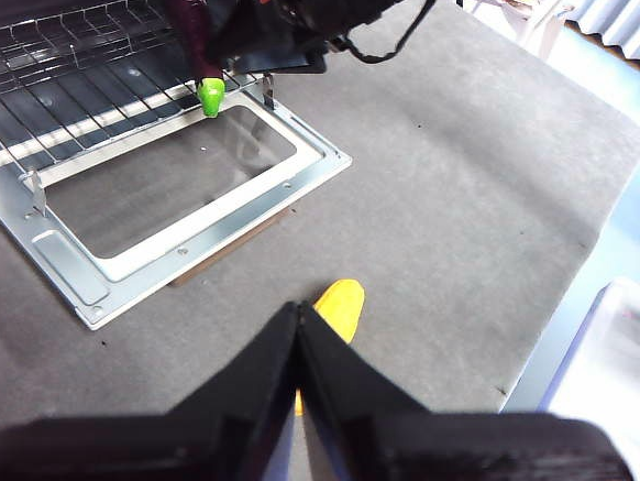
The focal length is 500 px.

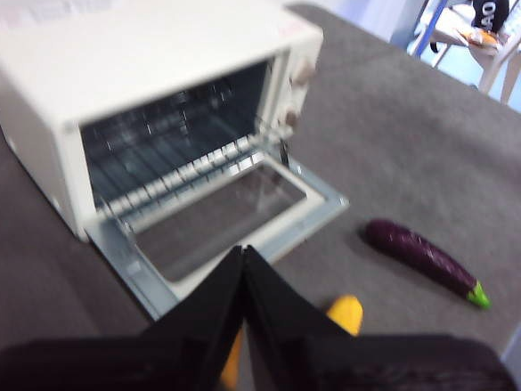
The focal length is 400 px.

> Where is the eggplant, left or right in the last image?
right
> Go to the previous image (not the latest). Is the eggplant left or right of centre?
left
